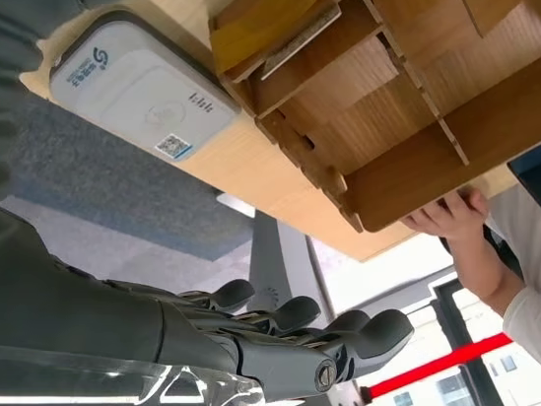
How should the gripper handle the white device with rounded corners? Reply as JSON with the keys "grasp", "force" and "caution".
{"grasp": "hold it by two opposite sides", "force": "gentle but firm", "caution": "avoid scratching the top face or dropping it"}

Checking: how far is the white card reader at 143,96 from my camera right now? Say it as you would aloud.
Thirty centimetres.

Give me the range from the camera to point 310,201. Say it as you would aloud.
Fifty-three centimetres.

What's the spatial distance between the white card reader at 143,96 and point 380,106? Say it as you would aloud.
Seventeen centimetres.

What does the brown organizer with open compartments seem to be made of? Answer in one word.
Wood

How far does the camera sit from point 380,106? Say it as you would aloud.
Thirty-two centimetres.

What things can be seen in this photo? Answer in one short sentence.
A black robotic hand, a white device, a brown organizer with compartments, a light tabletop, a person's hand and a red bar are in view.

